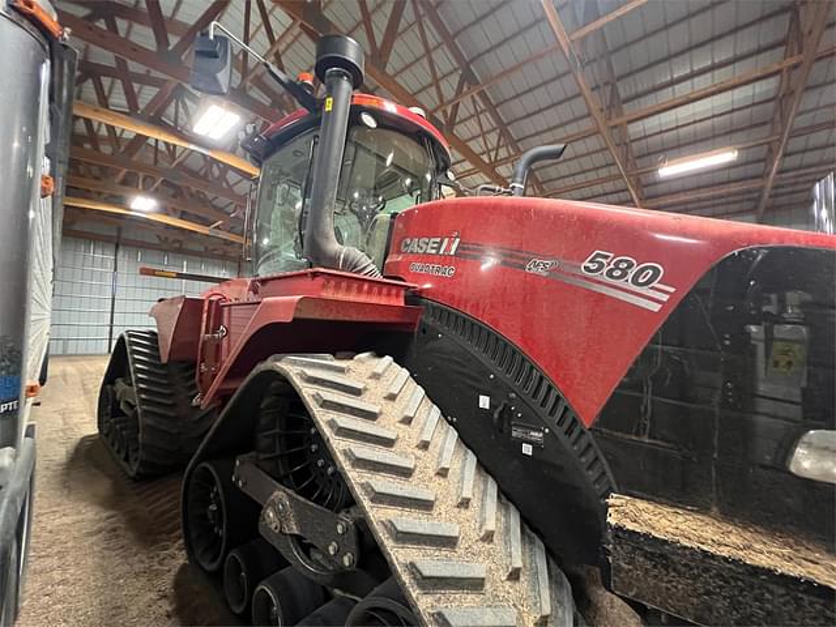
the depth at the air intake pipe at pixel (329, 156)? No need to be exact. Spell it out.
two hundred eighty-one centimetres
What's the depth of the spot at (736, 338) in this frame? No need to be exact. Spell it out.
one hundred eighty-two centimetres
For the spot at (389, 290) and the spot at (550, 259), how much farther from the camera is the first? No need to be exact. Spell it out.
thirty-nine centimetres
